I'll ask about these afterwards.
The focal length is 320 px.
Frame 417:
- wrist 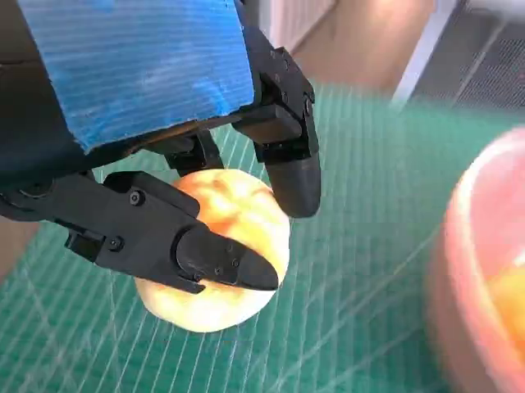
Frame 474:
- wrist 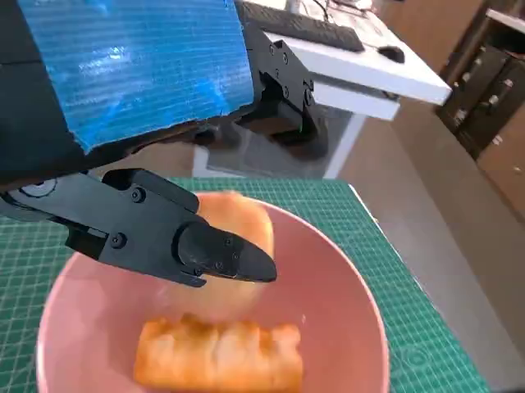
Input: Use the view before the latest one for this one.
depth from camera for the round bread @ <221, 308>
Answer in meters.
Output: Somewhere near 0.128 m.
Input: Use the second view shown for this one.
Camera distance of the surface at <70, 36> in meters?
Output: Looks like 0.049 m.
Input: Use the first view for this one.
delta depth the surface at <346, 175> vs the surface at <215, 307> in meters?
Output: About 0.162 m further away.
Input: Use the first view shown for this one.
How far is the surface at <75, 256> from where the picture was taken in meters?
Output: Looks like 0.224 m.
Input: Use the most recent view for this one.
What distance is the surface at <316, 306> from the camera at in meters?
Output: About 0.249 m from the camera.
